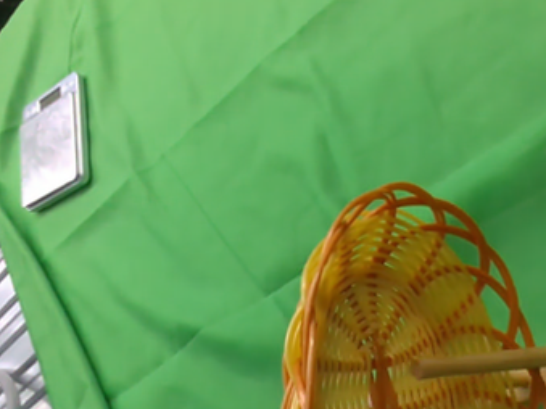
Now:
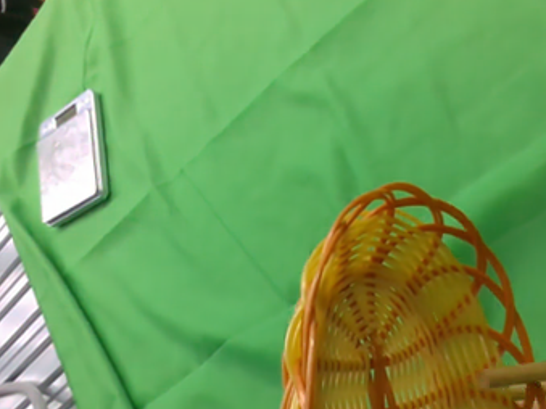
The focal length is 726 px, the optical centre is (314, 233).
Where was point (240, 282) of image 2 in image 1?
[217, 271]
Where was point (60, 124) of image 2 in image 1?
[44, 107]
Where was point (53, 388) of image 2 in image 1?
[27, 377]
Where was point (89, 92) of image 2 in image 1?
[74, 75]
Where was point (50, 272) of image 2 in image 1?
[28, 258]
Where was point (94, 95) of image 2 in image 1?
[78, 78]
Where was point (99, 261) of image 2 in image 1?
[76, 248]
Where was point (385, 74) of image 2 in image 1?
[371, 59]
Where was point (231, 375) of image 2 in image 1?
[204, 366]
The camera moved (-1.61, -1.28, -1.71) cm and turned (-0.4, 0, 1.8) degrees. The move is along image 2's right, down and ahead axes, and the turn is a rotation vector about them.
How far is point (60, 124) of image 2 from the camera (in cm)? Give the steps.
Same point in image 1: (44, 107)
Lens distortion: small
Corrected for the turn = (44, 107) rotated by (0.4, 0, -1.8) degrees = (40, 110)
Disparity in x = 40 - 60 = -20 px
Pixels from centre = 40 - 314 = -274 px
Depth = (focal length * move right - pixels from centre * move ahead) / disparity = (726 * (-1.61) - (-274) * (-1.71)) / (-20) = (-1168.86 - 468.54) / (-20) = -1637.4 / (-20) = 81.9 cm
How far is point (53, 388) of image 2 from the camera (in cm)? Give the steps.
Same point in image 1: (27, 377)
Lens distortion: small
Corrected for the turn = (27, 377) rotated by (0.4, 0, -1.8) degrees = (32, 381)
Disparity in x = 32 - 53 = -21 px
Pixels from centre = 32 - 314 = -282 px
Depth = (focal length * move right - pixels from centre * move ahead) / disparity = (726 * (-1.61) - (-282) * (-1.71)) / (-21) = (-1168.86 - 482.22) / (-21) = -1651.08 / (-21) = 78.6 cm
